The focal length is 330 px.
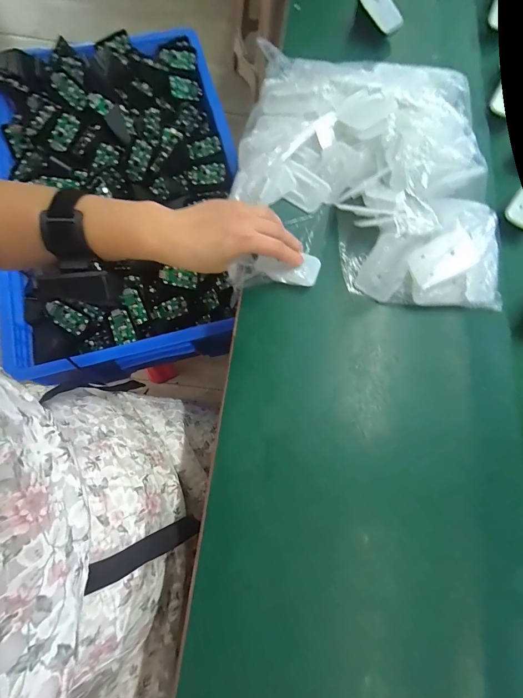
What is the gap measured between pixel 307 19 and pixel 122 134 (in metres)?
0.336

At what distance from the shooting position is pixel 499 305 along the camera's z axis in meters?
0.359

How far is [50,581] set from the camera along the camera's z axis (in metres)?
0.199

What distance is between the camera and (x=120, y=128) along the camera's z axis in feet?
1.832

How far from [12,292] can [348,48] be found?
1.967 feet

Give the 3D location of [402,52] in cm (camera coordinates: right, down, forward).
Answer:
(20.0, -42.0, 47.1)

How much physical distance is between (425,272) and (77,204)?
33.4 centimetres

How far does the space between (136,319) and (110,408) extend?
0.173 m

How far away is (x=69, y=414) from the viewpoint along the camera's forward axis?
36.3 cm

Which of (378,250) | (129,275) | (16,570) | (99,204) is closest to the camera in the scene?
(16,570)

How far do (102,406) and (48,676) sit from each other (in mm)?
257

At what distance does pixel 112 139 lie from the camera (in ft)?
1.841

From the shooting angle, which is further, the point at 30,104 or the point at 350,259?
the point at 30,104

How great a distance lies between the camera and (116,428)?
387 mm

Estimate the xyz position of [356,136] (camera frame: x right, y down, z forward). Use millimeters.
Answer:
(111, -249, 389)

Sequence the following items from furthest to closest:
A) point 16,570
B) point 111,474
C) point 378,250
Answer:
point 378,250 → point 111,474 → point 16,570

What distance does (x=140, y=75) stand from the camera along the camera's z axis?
0.579 metres

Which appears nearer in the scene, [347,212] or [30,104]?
[347,212]

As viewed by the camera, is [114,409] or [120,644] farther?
[114,409]

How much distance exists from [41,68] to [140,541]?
796 millimetres

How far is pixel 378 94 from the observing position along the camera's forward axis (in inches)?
15.33

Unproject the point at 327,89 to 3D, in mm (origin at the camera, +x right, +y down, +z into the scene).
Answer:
(79, -310, 398)

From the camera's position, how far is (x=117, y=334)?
19.86 inches
